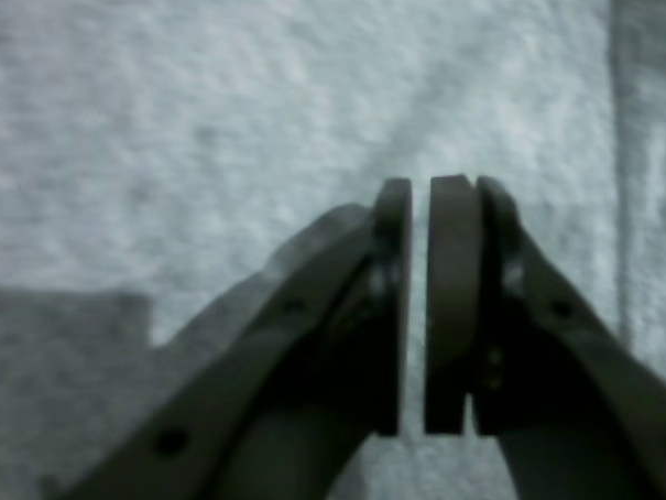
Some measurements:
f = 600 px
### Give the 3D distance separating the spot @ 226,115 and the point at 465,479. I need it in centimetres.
12.3

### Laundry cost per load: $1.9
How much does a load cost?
A load costs $1.9.

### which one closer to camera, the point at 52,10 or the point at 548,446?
point at 548,446

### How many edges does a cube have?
Twelve edges

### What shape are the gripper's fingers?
Long, with narrow, blunt ends

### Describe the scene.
A dark two-fingered gripper reaches in from the bottom, over a speckled light grey cloth that fills the view. Shadows fall across the cloth, and a fold or edge runs down the right side. The picture is blurry.

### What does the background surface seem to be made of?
Speckled fabric

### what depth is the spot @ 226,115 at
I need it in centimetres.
14.7

